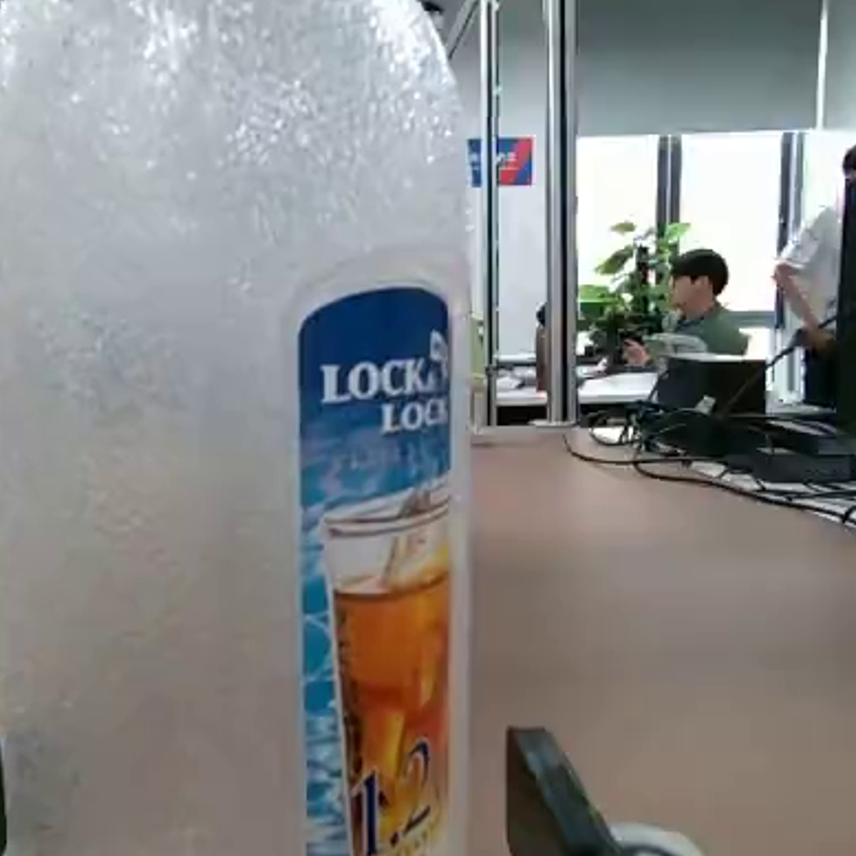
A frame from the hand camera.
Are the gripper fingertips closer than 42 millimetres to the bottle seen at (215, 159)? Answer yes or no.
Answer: no
